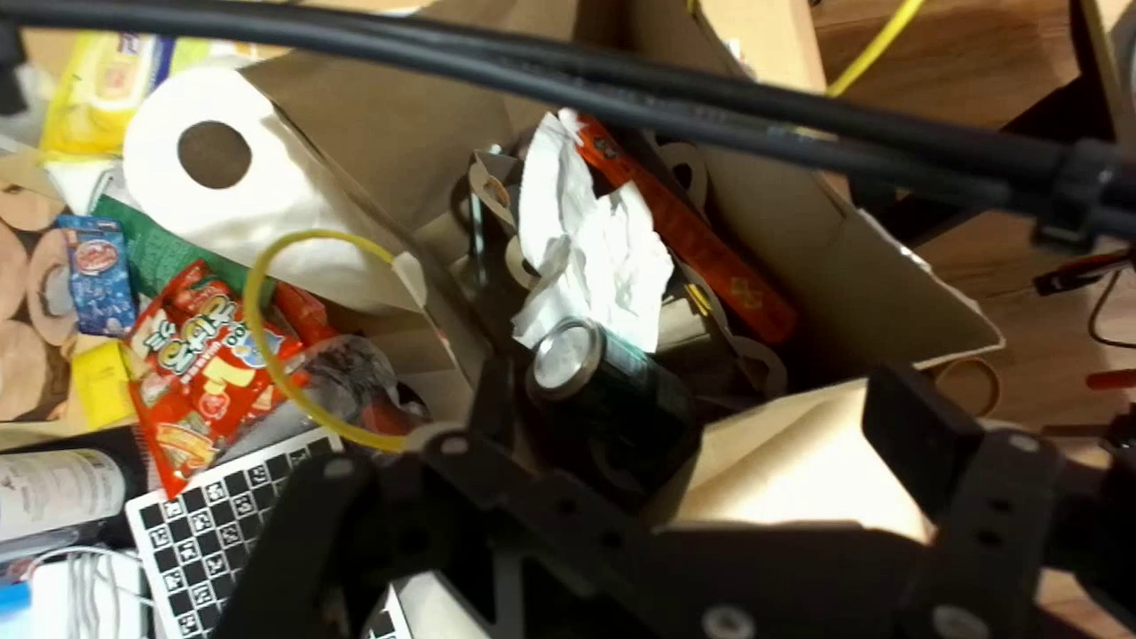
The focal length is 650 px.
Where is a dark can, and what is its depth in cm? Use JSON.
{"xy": [597, 382], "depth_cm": 37.5}
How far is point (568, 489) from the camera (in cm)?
9.6
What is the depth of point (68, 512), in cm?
52.4
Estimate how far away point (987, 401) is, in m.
1.358
